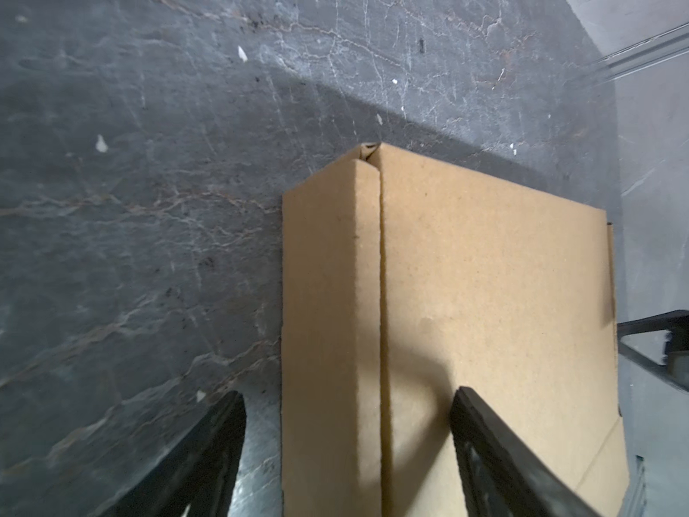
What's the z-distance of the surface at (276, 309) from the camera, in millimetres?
117 millimetres
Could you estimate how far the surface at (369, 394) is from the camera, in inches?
3.1 inches
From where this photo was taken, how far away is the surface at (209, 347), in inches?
4.0 inches
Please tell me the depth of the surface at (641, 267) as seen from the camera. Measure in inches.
21.9 inches
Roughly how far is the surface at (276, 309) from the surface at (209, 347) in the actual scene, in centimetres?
2.6 centimetres
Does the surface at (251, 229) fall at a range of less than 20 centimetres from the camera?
yes
